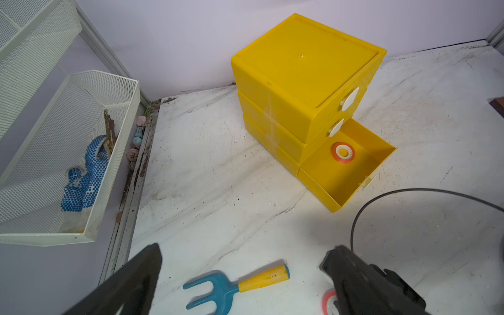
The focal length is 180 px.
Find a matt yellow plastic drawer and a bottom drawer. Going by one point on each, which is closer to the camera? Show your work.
Matt yellow plastic drawer: at (305, 71), depth ≈ 30.1 cm
Bottom drawer: at (333, 179), depth ≈ 42.9 cm
Depths: 30.1 < 42.9
Closer: matt yellow plastic drawer
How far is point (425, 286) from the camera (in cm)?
32.0
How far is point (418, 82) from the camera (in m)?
0.532
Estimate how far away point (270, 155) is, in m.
0.488
